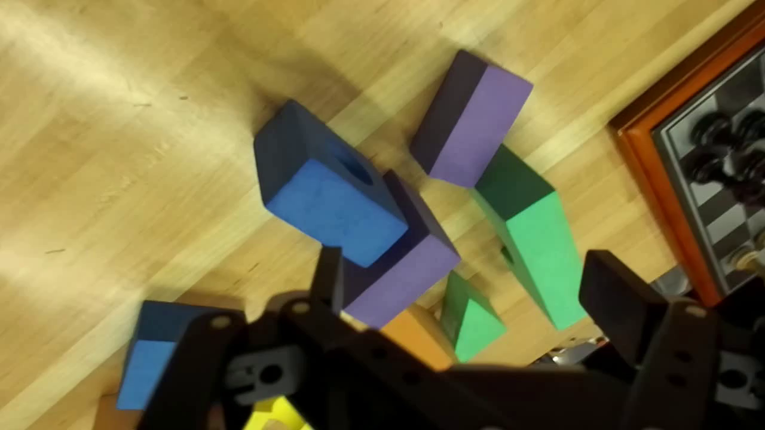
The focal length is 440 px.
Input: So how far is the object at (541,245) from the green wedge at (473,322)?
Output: 13.9 cm
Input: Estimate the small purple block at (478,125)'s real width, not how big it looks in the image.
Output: 5.3 cm
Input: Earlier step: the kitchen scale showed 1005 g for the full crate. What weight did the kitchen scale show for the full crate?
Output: The scale showed 1005 g.
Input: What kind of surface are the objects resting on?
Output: They are resting on a light-coloured wooden surface.
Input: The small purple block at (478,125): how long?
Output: 7.6 cm
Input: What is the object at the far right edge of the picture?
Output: A wooden-framed chess set
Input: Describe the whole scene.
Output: Blocks in blue, purple, green and orange lie on a light wooden surface, with something yellow partly visible at the bottom. A chess set with a reddish-brown frame sits at the right. Dark gripper parts reach in from the bottom of the view.
